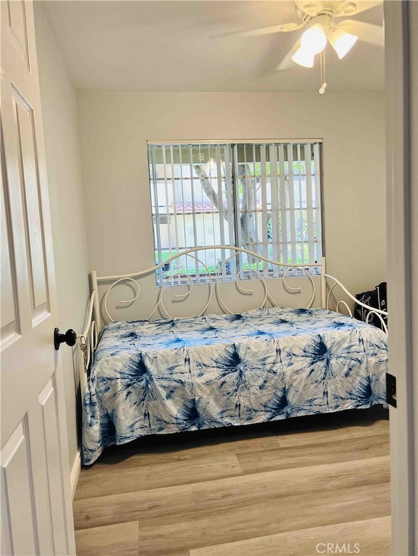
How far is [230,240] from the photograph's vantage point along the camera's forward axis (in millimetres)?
3371

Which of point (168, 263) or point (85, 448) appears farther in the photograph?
point (168, 263)

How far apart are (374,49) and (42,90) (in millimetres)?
2069

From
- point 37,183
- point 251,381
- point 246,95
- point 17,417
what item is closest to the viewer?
point 17,417

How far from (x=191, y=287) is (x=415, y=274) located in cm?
267

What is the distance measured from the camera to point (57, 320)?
4.12 feet

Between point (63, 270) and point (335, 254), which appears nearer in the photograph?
point (63, 270)

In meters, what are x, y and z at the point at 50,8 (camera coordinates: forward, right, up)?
(1.93, -0.79, 1.34)

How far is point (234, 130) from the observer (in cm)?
325

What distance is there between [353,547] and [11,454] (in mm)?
1402

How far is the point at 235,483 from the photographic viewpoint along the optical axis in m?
1.95

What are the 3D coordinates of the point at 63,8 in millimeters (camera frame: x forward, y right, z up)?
(1944, -725, 1345)

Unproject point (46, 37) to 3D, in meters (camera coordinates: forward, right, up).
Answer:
(2.03, -0.84, 1.25)

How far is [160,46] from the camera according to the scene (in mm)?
2359

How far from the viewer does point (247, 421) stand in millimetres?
2367

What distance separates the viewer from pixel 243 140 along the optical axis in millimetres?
3258

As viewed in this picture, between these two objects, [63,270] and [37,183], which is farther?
[63,270]

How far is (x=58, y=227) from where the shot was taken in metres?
2.00

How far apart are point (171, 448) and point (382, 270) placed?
7.98 ft

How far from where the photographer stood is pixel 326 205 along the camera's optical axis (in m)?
3.41

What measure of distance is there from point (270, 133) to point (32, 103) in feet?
8.30

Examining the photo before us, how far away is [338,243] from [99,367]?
2316mm

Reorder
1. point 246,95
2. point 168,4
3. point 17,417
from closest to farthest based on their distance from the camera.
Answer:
point 17,417
point 168,4
point 246,95
